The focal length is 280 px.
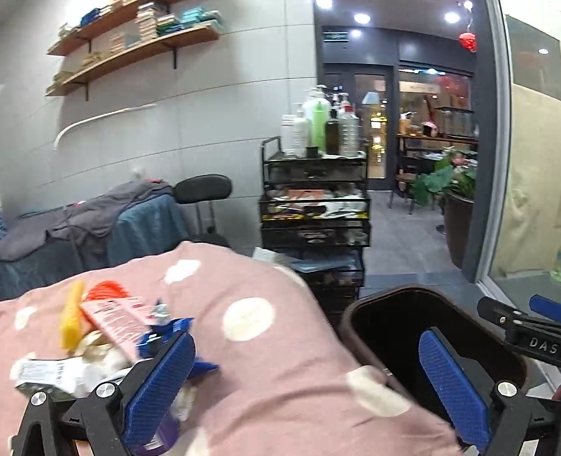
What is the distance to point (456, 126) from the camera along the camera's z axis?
3681 millimetres

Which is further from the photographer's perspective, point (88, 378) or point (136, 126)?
point (136, 126)

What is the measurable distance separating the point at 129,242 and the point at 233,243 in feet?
2.187

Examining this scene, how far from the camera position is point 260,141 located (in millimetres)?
1362

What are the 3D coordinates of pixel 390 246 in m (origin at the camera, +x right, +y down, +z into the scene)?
(0.981, 0.158, 2.371)

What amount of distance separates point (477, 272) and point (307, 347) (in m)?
1.681

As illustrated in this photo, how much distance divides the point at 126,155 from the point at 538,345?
180.7 centimetres

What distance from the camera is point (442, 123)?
3.722 m

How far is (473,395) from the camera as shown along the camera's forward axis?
0.182ft

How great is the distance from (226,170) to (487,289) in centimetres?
168.7

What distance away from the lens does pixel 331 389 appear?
8.28 inches

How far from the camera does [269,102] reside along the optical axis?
1.288 m

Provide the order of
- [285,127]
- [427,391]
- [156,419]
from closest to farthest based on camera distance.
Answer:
[156,419] → [427,391] → [285,127]

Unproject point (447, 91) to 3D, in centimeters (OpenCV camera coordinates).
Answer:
(267.9, -236.0, 366.8)

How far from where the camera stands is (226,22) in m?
1.151

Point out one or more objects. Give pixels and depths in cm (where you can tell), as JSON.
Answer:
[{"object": "pink dotted tablecloth", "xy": [288, 402], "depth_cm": 20.3}, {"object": "black wire cart", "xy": [316, 215]}]

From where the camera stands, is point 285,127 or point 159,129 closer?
point 285,127

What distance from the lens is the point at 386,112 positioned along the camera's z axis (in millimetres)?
3990
